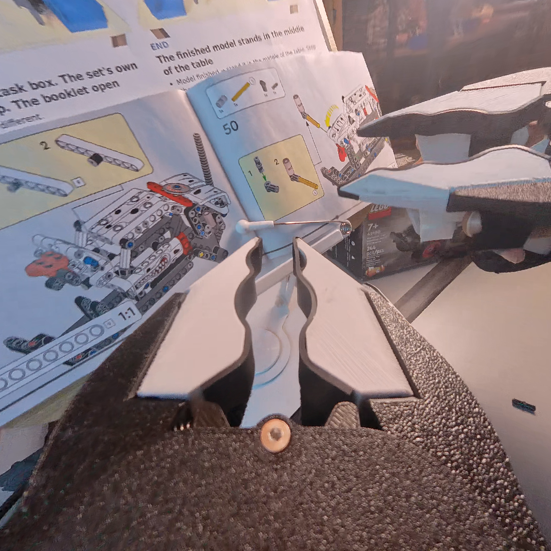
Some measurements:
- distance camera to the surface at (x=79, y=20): 142 mm
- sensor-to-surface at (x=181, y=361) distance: 72 mm
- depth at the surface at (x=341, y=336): 79 mm
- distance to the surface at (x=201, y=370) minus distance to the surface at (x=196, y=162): -103 mm
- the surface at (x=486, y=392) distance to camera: 256 mm
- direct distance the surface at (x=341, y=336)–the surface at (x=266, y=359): 254 mm
